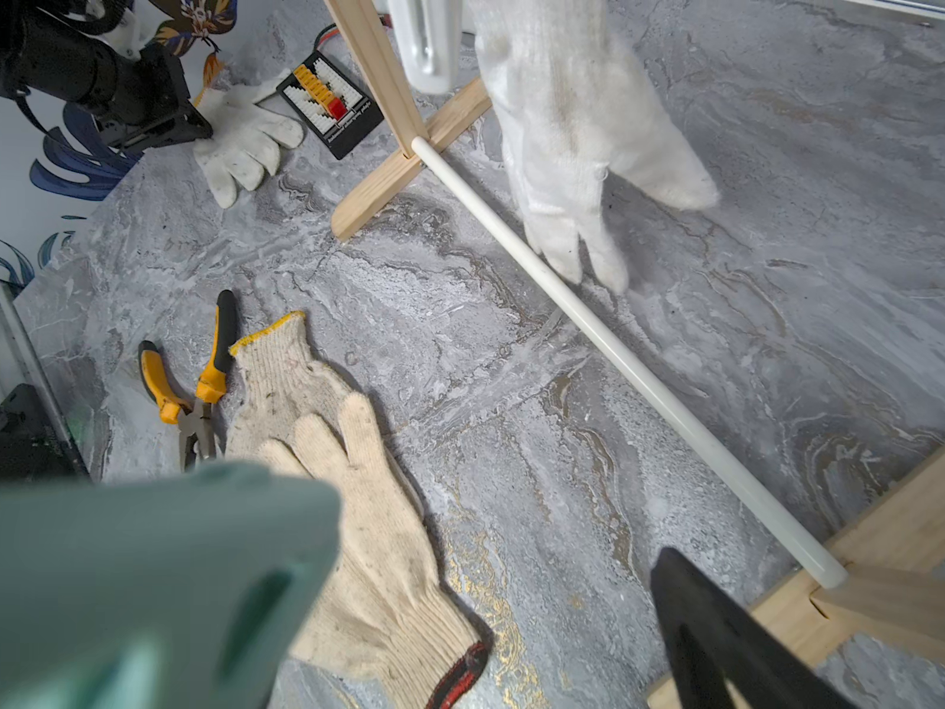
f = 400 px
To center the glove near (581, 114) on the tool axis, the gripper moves 5.2 centimetres right and 9.6 centimetres up.
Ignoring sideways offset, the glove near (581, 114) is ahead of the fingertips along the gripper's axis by 16.5 centimetres.
